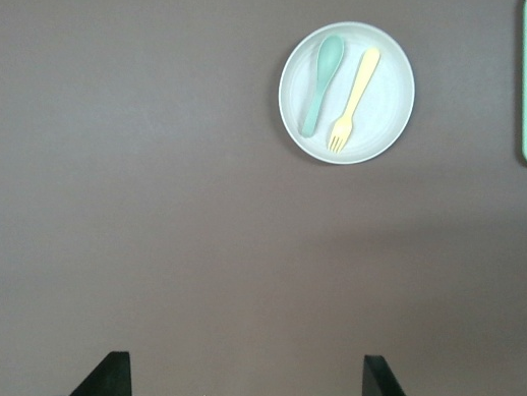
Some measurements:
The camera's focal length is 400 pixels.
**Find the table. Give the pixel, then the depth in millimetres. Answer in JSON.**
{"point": [244, 372], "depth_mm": 700}

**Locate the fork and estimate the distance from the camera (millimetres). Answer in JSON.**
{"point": [353, 100], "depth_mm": 595}

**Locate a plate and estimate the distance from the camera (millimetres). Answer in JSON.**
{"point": [393, 80], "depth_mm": 591}

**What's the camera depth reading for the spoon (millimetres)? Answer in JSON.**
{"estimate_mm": 573}

